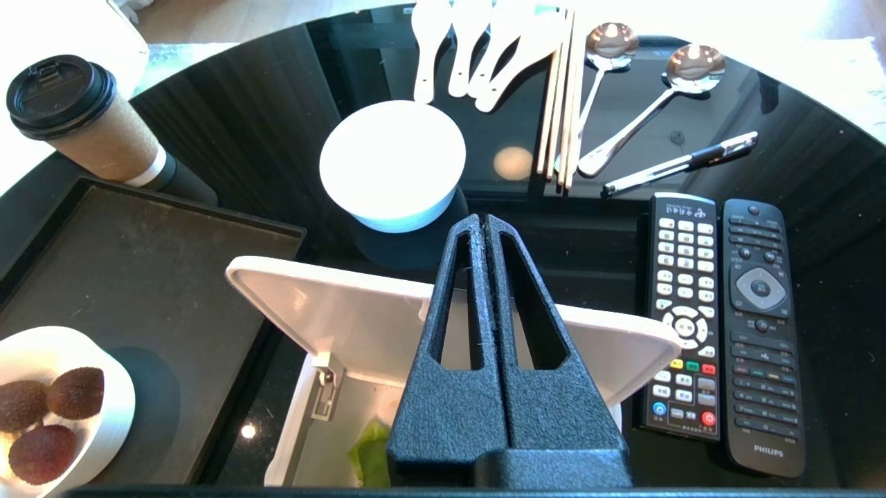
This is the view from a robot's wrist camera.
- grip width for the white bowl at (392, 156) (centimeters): 10.9
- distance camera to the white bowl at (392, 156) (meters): 0.369
